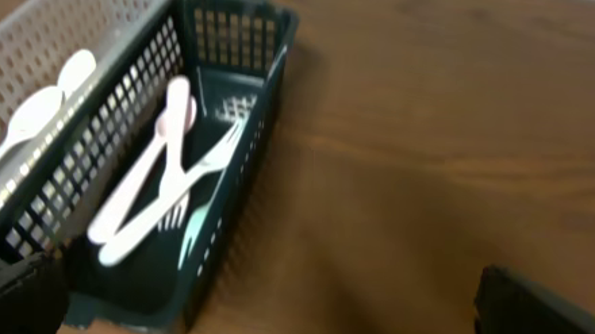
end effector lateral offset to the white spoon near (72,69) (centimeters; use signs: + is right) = -20
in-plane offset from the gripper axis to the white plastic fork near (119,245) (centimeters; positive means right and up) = -11, -14
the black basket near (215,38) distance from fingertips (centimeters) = 37
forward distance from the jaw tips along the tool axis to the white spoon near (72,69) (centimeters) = 36
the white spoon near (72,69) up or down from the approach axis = down
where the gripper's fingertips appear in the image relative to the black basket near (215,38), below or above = below
